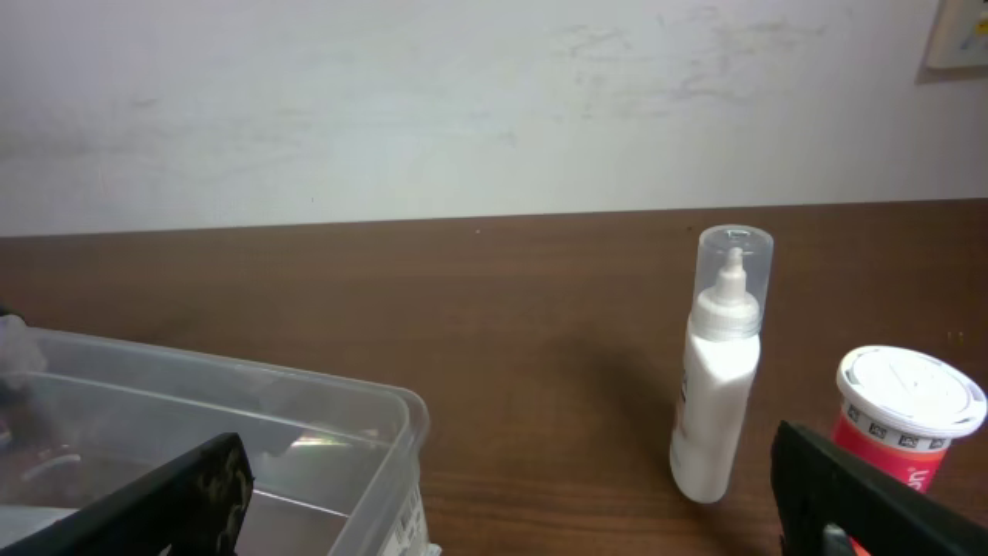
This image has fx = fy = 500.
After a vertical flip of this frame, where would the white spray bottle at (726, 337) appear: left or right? Right
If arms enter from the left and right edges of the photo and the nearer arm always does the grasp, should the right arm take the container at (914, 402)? Yes
